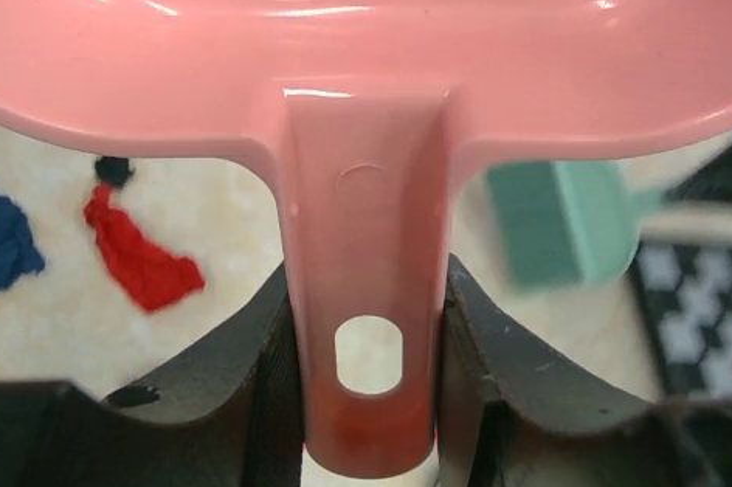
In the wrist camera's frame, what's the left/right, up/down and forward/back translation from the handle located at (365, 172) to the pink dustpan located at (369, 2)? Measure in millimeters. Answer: right by 1; up by 29; forward by 10
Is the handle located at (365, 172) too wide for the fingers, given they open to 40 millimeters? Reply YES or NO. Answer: NO
